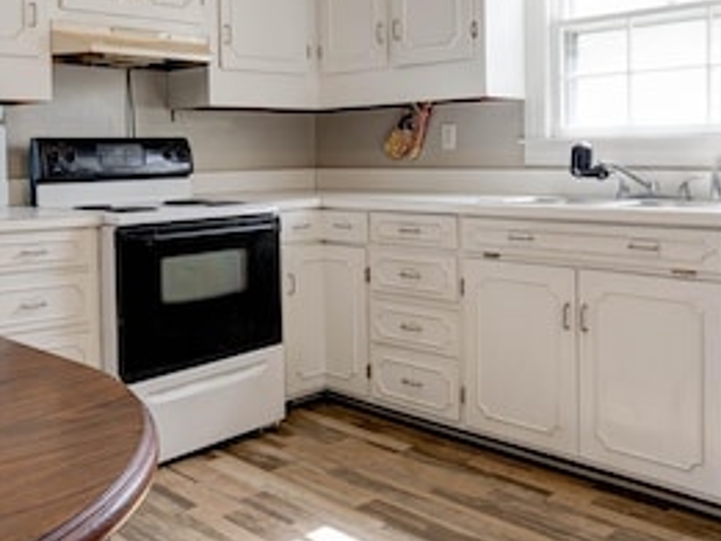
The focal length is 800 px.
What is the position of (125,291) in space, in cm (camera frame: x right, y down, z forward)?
(-82, 7, 271)

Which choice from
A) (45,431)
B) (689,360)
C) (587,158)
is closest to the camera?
(45,431)

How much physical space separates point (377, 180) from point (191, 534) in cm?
201

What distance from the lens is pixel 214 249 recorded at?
2951 millimetres

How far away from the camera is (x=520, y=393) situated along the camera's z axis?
2963 millimetres

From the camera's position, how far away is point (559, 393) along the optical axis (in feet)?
9.42

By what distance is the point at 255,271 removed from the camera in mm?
3135

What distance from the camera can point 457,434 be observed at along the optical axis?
10.6 ft

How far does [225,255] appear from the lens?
300 centimetres

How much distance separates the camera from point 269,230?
10.4 feet

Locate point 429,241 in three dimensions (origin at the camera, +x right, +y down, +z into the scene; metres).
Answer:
(0.24, -0.12, 3.12)

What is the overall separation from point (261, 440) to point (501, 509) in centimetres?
96

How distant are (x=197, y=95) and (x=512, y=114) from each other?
4.37 feet

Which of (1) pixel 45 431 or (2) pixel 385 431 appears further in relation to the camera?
(2) pixel 385 431

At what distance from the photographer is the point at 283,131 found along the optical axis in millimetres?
4024

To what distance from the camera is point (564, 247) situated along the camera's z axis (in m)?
2.78

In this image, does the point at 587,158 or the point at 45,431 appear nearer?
the point at 45,431

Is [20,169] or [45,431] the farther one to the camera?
[20,169]

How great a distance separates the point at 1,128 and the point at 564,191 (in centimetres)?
224

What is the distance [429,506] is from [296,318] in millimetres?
1037

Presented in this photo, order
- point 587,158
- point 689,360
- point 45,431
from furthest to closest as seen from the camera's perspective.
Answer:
point 587,158 → point 689,360 → point 45,431

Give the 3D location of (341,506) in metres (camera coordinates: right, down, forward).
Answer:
(-0.08, 0.72, 2.61)

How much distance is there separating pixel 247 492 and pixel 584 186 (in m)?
1.73
